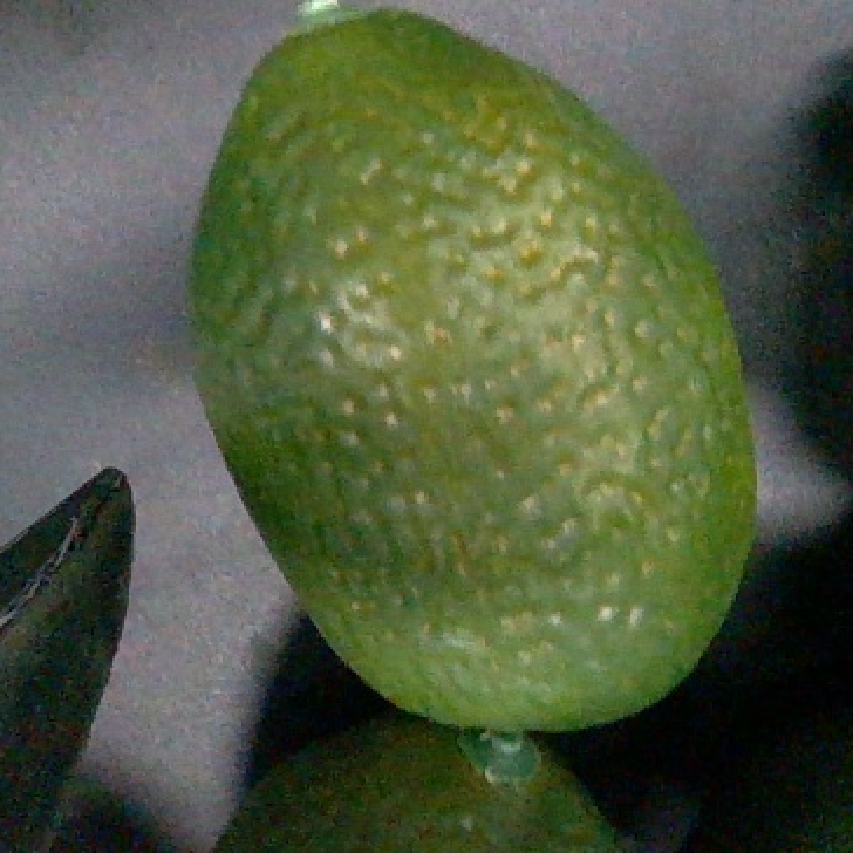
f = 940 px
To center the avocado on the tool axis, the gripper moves 0.5 centimeters to the left and 2.6 centimeters up.
